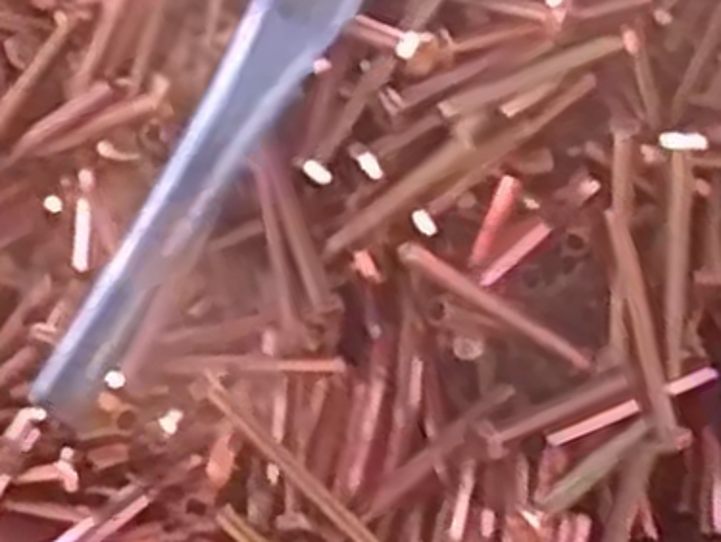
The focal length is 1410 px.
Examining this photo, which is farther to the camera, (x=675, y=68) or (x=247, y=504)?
(x=675, y=68)

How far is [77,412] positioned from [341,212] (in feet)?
0.457

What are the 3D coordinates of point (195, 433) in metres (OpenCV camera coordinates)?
(-0.068, 0.067, 0.583)

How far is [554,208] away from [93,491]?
0.227 m

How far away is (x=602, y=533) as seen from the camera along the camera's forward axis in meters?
0.589

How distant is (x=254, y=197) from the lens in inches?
23.60

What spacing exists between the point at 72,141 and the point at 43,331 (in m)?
0.092

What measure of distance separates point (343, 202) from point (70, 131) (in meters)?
0.128

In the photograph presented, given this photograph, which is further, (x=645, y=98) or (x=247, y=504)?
(x=645, y=98)

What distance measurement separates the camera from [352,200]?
0.601 meters

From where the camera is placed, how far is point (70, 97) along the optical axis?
636mm

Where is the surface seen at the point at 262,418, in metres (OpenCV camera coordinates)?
(-0.040, 0.060, 0.581)

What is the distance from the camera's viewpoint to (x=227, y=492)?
56.5cm

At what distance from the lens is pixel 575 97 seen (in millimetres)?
605

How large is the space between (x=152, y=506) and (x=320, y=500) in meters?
0.072

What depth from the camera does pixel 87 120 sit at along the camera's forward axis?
61.9cm

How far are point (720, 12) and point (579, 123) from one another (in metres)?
0.089

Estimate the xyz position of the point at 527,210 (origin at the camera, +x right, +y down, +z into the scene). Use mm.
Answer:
(73, -27, 623)

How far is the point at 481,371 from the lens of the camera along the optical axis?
628 mm

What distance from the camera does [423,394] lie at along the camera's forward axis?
609 millimetres
